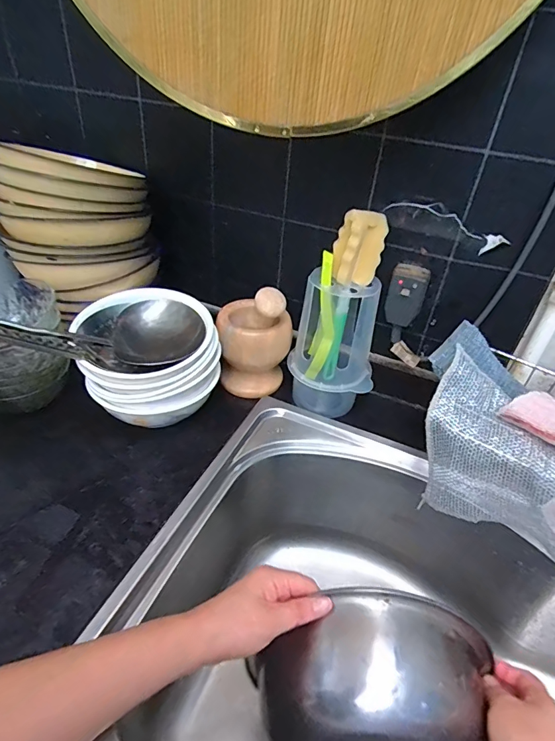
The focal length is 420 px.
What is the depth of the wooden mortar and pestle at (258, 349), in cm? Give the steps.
Endpoints: (261, 288), (260, 398)
Actual size ≈ 15.1 cm
Size in pixels = √((261 - 260)² + (398 - 288)²) = 110 px
Depth = focal length × actual size / size in pixels = 420 × 15.1 / 110 = 57.7 cm
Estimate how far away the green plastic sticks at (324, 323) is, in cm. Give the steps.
Endpoints: (331, 252), (313, 380)
Actual size ≈ 15.9 cm
Size in pixels = √((331 - 313)² + (380 - 252)²) = 129 px
Depth = focal length × actual size / size in pixels = 420 × 15.9 / 129 = 51.8 cm
